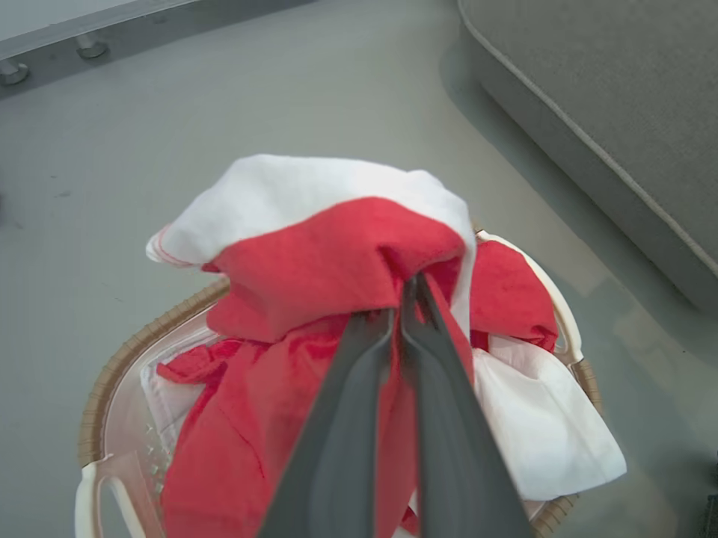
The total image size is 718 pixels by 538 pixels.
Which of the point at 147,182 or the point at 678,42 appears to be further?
the point at 147,182

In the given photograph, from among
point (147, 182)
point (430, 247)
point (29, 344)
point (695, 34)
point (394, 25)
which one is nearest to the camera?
point (430, 247)

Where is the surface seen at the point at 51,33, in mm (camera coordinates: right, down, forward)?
(-364, -278, 424)

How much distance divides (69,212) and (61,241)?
0.119ft

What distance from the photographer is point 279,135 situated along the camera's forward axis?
1.574 ft

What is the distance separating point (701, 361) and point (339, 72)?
2.023 ft

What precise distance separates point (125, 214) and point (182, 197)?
0.063 m

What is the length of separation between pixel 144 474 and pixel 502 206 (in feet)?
1.483

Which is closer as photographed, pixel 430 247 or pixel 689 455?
pixel 430 247

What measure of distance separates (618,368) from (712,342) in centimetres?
14.6

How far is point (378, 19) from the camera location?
580mm

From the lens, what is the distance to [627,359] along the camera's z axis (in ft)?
1.333

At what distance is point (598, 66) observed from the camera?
319mm

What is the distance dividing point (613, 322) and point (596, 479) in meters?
0.278

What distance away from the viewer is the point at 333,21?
568 millimetres

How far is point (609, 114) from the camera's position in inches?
13.17

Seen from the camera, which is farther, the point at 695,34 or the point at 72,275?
the point at 72,275

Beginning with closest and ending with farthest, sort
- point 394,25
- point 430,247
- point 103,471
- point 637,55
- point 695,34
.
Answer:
point 430,247 < point 103,471 < point 695,34 < point 637,55 < point 394,25

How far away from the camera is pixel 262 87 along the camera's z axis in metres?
0.507

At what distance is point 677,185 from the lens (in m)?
0.314

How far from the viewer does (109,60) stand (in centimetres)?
50.2

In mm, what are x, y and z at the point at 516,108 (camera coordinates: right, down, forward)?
(201, -205, 441)

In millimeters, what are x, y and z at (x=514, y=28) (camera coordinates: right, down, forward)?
(170, -263, 371)
